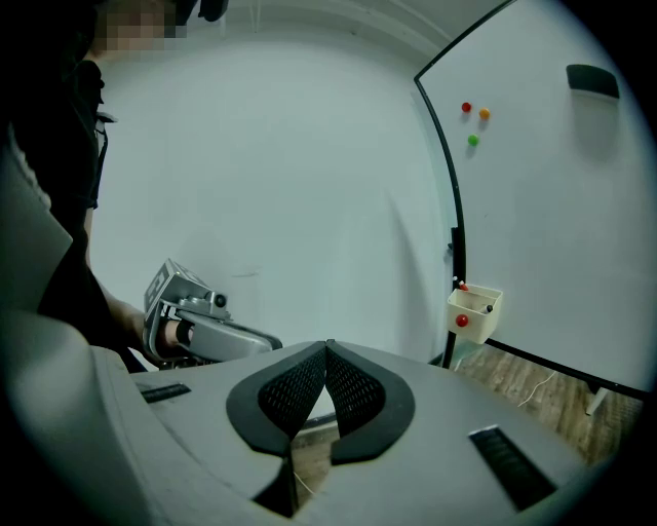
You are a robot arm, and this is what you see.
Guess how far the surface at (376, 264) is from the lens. 81.0 centimeters
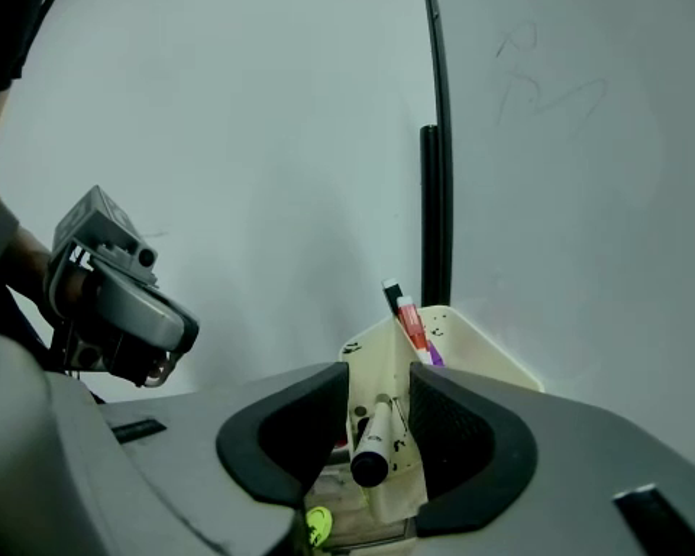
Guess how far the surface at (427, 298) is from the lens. 20.8 centimeters
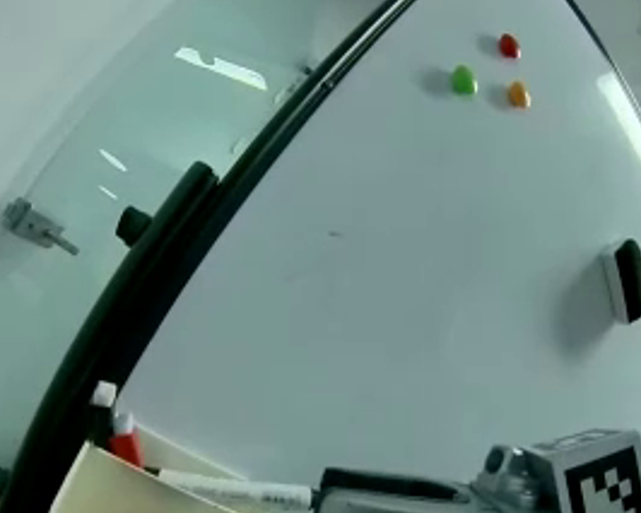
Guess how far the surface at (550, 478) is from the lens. 14.0 centimeters
